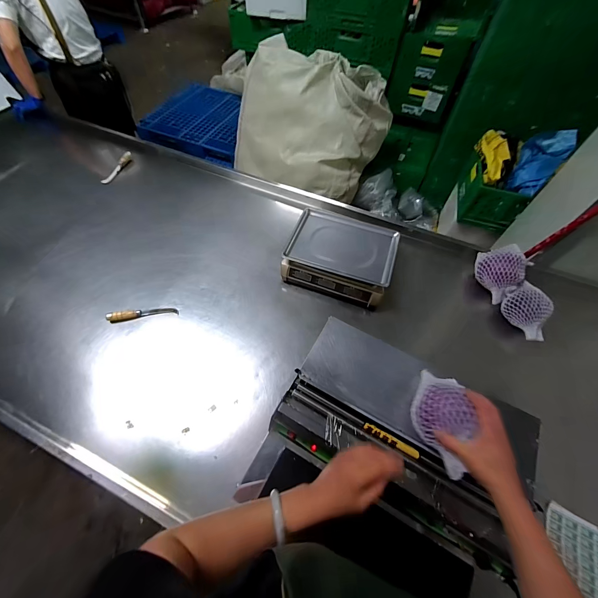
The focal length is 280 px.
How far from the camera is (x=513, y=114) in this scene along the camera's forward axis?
129.6 centimetres

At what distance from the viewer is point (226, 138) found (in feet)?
7.827

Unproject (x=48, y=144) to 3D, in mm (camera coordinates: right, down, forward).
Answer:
(-1176, -728, 1329)

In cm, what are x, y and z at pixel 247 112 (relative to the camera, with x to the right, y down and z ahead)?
(-27.7, -100.5, 152.4)

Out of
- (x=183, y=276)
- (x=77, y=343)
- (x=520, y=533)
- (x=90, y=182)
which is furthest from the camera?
(x=90, y=182)

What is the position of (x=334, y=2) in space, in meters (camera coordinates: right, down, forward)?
(0.195, -1.632, 1.554)

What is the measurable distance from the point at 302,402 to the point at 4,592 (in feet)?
4.615

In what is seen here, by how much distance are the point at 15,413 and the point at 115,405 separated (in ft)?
0.741

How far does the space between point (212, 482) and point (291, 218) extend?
0.854 m

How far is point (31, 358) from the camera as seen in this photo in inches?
30.23

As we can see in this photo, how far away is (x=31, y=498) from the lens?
1.178 m

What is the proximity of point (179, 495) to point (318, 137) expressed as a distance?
1.590 meters

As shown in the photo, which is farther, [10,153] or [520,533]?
[10,153]

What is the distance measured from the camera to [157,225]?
3.370 ft

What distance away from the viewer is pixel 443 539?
51.3 cm

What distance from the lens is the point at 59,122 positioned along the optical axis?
139.5cm

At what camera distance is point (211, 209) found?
41.73 inches

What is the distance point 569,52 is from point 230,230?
148.8 cm

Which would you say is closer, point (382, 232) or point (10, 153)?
point (382, 232)

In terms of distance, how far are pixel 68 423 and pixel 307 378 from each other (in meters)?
0.601

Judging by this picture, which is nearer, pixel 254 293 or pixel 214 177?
pixel 254 293

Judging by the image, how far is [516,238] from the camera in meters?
1.164

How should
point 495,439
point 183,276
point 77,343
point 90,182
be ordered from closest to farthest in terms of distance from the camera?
point 495,439
point 77,343
point 183,276
point 90,182
